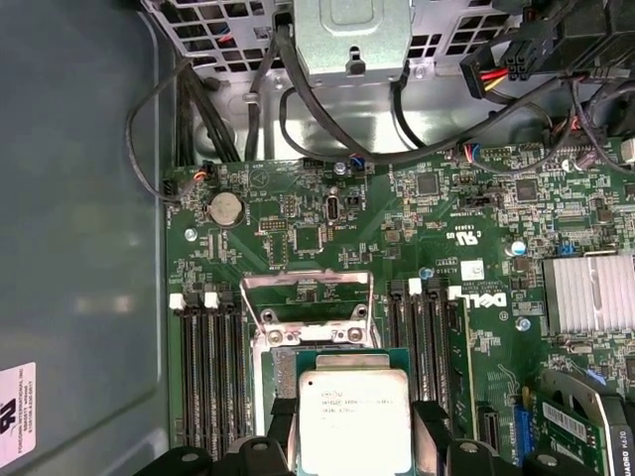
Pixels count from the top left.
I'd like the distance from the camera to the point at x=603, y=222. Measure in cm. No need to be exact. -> 23
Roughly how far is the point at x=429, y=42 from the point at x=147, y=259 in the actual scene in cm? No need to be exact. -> 21
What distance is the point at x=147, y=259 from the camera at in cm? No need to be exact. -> 23
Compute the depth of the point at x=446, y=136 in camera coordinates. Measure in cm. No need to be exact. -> 25
